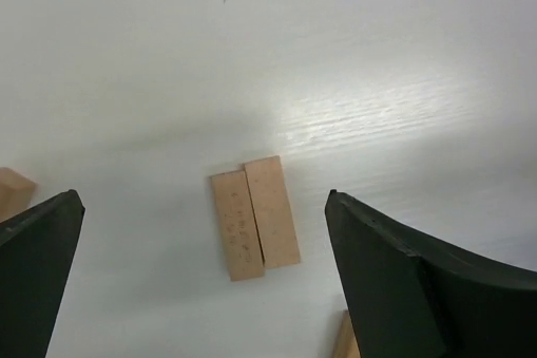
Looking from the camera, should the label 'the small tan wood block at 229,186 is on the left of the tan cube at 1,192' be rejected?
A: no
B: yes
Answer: B
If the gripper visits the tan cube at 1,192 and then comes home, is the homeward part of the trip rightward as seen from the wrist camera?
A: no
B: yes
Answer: B
